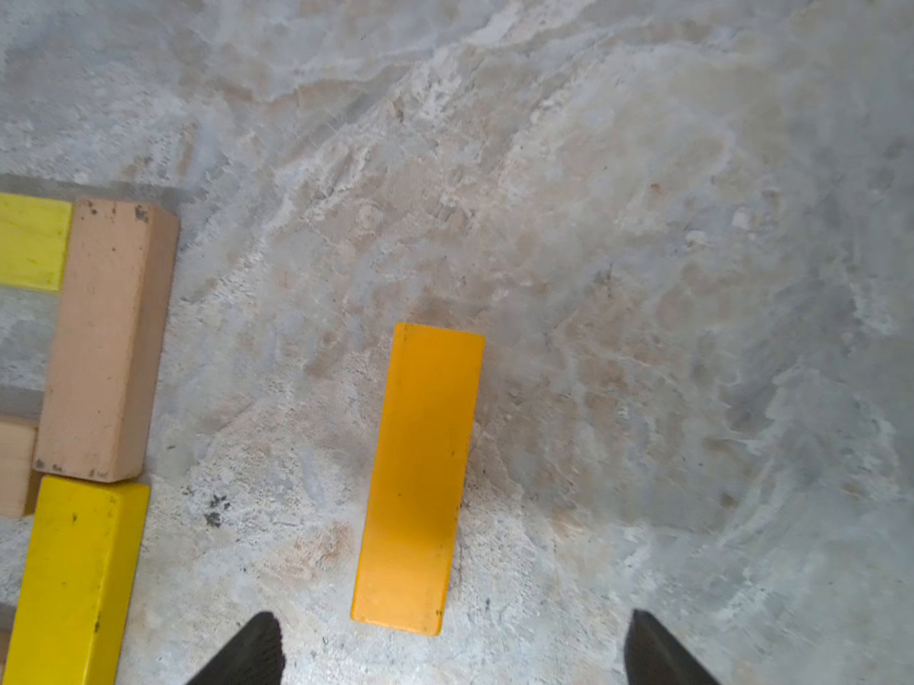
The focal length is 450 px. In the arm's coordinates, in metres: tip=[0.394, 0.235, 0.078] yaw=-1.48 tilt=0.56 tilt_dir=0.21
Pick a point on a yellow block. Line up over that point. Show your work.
Yellow block: at (436, 359)
Going straight down, the gripper lands at: (460, 550)
Gap right in the picture ≈ -0.008 m
Gap up in the picture ≈ 0.061 m
Picture right, in the arm's axes = (cos(yaw), sin(yaw)) = (cos(-1.48), sin(-1.48)) = (0.091, -0.996)
Picture up, in the arm's axes = (-sin(yaw), cos(yaw)) = (0.996, 0.091)
Move = gap right · picture right + gap up · picture up = -0.008 · (0.091, -0.996) + 0.061 · (0.996, 0.091) = (0.060, 0.014) m
Goal = tip + move = (0.394, 0.235) + (0.060, 0.014) = (0.454, 0.249) m
Length of the move = √(0.060² + 0.014²) = 0.062 m
Already lined up (within 0.02 m)? 0.062 ≥ 0.02, so no
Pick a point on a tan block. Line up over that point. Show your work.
Tan block: at (117, 281)
Going straight down, the gripper lands at: (460, 550)
Gap right in the picture ≈ -0.119 m
Gap up in the picture ≈ 0.086 m
Picture right, in the arm's axes = (cos(yaw), sin(yaw)) = (cos(-1.48), sin(-1.48)) = (0.091, -0.996)
Picture up, in the arm's axes = (-sin(yaw), cos(yaw)) = (0.996, 0.091)
Move = gap right · picture right + gap up · picture up = -0.119 · (0.091, -0.996) + 0.086 · (0.996, 0.091) = (0.075, 0.126) m
Goal = tip + move = (0.394, 0.235) + (0.075, 0.126) = (0.469, 0.361) m
Length of the move = √(0.075² + 0.126²) = 0.147 m
Already lined up (within 0.02 m)? 0.147 ≥ 0.02, so no
